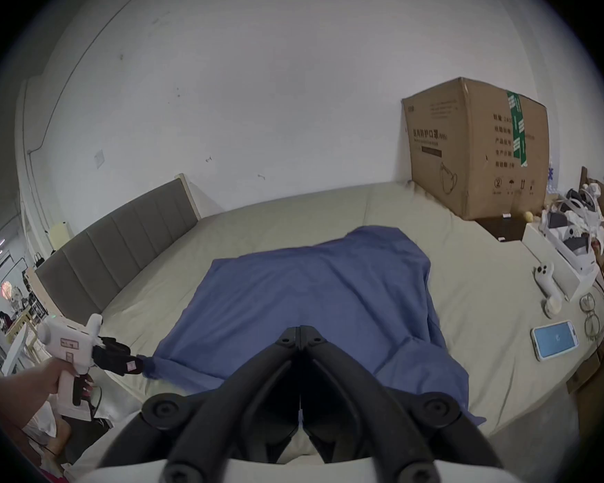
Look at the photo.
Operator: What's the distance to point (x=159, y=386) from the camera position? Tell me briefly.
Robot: The camera depth at point (x=159, y=386) is 25.9 cm.
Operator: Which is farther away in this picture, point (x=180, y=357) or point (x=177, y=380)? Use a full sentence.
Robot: Comparing point (x=177, y=380) and point (x=180, y=357), the more distant object is point (x=180, y=357).
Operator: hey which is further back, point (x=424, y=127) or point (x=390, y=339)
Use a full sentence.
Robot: Of the two, point (x=424, y=127) and point (x=390, y=339), the farther is point (x=424, y=127).
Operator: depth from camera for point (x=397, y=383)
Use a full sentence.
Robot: In this image, the depth of point (x=397, y=383) is roughly 20.5 cm.
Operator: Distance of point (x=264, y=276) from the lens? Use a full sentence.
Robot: The estimated depth of point (x=264, y=276) from the camera is 53.0 cm.
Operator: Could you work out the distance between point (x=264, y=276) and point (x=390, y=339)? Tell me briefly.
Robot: The distance separating point (x=264, y=276) and point (x=390, y=339) is roughly 36.2 cm.
